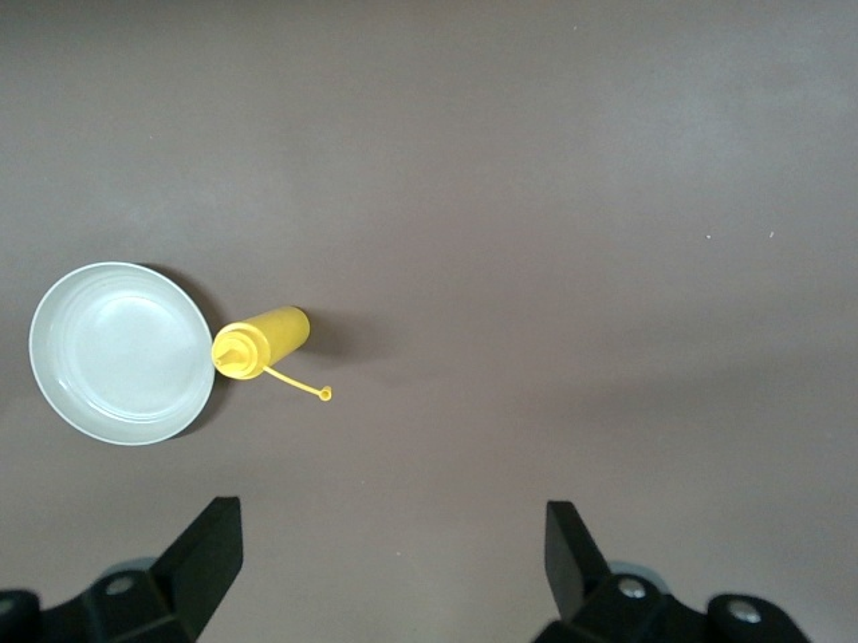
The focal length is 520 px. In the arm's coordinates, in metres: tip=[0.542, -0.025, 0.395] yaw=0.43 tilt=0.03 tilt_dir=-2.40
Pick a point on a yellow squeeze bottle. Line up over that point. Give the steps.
Yellow squeeze bottle: pixel (248, 347)
Spot straight below the gripper: (430, 332)
Gap right in the picture ≈ -0.143 m
Gap up in the picture ≈ 0.010 m, after correcting for the viewing angle (in raw pixels, the point is below the landing spot)
Picture right, in the arm's axes = (cos(yaw), sin(yaw)) = (cos(0.43), sin(0.43)) = (0.909, 0.417)
Picture up, in the arm's axes = (-sin(yaw), cos(yaw)) = (-0.417, 0.909)
Move = gap right × picture right + gap up × picture up = -0.143 × (0.909, 0.417) + 0.010 × (-0.417, 0.909) = (-0.134, -0.051) m
Target = tip + move = (0.542, -0.025) + (-0.134, -0.051) = (0.408, -0.076) m
Distance to move = √((-0.134)² + (-0.051)²) = 0.143 m
Lined up to begin with (within 0.02 m)? 0.143 ≥ 0.02, so no
